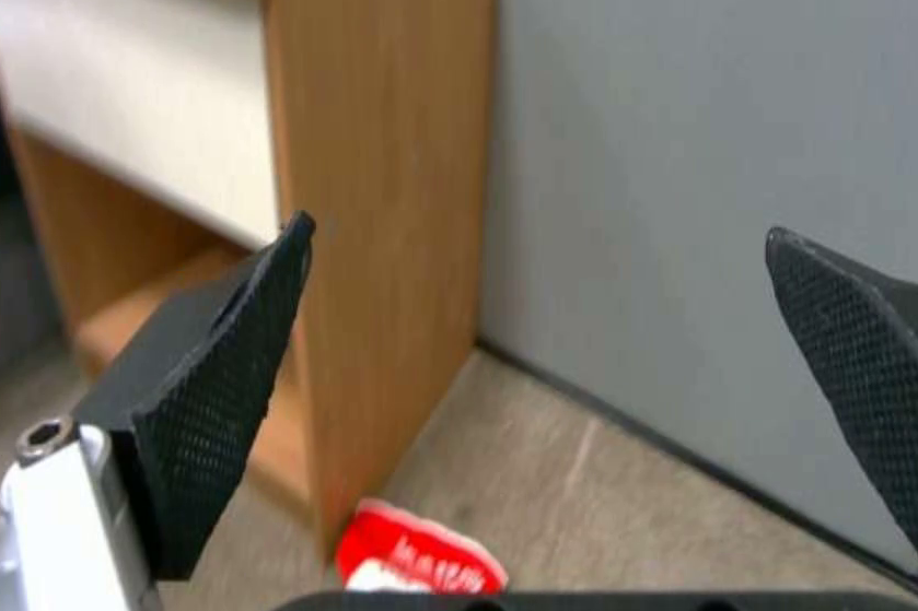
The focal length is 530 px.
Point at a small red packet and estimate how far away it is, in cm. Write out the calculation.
Position in the image: (392, 550)
Edge pixels: (340, 544), (484, 548)
Size in the image = √((484 - 340)² + (548 - 544)²) = 144 px
Physical size ≈ 14.5 cm
Depth = focal length × physical size / size in the image = 530 × 14.5 / 144 = 53.4 cm
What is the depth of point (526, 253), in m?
0.671
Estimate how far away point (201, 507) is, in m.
0.081
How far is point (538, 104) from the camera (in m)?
0.599
